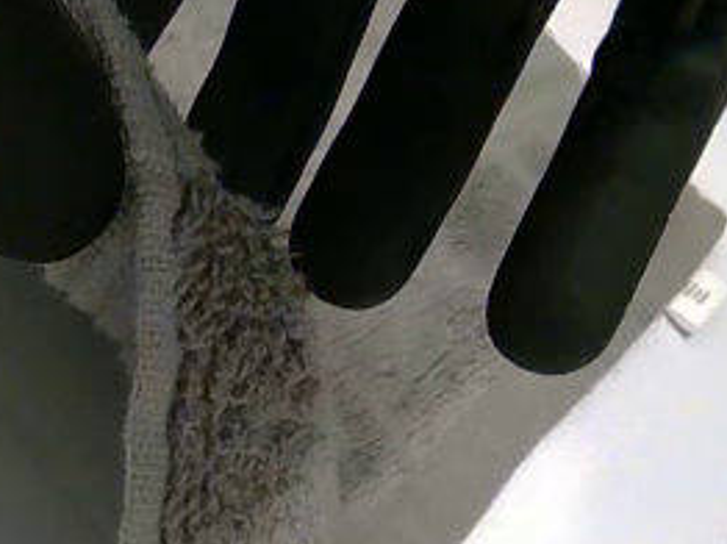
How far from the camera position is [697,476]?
0.315 m

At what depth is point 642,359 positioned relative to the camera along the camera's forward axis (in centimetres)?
33.9

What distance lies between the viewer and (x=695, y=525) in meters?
0.295

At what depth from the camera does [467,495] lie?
8.86 inches

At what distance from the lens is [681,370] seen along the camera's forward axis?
0.352 metres
